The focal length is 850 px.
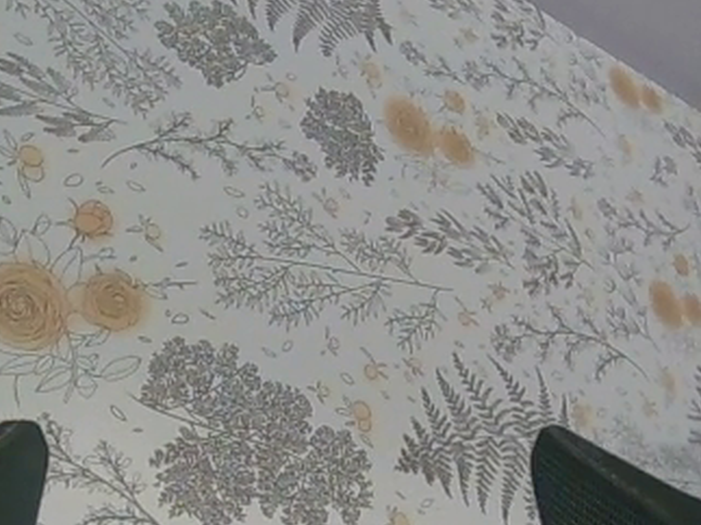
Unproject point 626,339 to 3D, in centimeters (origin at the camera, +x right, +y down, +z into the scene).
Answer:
(19.4, 5.5, 61.4)

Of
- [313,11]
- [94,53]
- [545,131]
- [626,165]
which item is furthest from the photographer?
[626,165]

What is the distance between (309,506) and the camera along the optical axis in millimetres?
393

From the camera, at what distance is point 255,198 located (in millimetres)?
445

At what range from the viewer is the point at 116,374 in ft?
1.17

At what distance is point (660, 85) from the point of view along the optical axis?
813 millimetres

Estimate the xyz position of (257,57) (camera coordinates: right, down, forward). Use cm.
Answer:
(-5.3, -11.4, 48.7)

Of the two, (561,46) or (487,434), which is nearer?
(487,434)

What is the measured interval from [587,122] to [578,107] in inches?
0.54

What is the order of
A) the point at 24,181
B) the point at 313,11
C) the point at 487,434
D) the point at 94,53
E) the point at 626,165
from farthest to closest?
the point at 626,165, the point at 313,11, the point at 487,434, the point at 94,53, the point at 24,181

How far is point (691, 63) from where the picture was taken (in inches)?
32.15

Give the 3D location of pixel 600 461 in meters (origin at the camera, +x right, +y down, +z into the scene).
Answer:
(0.036, 0.028, 0.122)

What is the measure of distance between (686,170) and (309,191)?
439 millimetres

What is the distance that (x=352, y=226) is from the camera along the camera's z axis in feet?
1.58

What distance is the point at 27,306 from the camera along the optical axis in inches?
13.55

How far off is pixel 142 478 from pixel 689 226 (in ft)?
1.81

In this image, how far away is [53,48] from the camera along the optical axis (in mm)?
403

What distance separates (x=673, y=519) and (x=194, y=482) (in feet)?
0.95

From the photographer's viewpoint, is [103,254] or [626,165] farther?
[626,165]

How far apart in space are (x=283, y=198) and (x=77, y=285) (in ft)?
0.44

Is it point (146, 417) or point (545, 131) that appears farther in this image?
point (545, 131)

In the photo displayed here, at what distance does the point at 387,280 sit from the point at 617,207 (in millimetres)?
270

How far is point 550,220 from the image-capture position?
61.0cm
